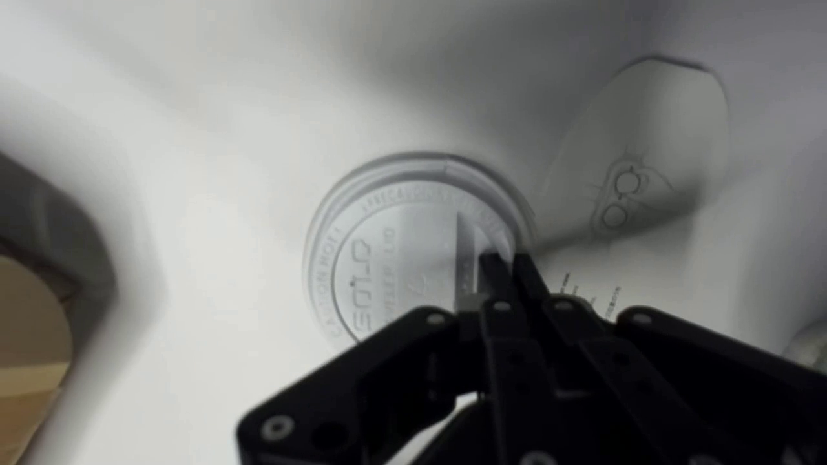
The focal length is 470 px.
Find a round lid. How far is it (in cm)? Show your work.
Pixel: (420, 210)
Endpoints: (304, 274), (519, 196)
Span in the image = √((519 - 304)² + (274 - 196)²) = 229 px
Actual span ≈ 8.7 cm
Distance = focal length × actual span / span in the image = 470 × 8.7 / 229 = 17.9 cm
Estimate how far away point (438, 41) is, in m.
0.163
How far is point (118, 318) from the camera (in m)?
0.200
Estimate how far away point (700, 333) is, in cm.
11.3
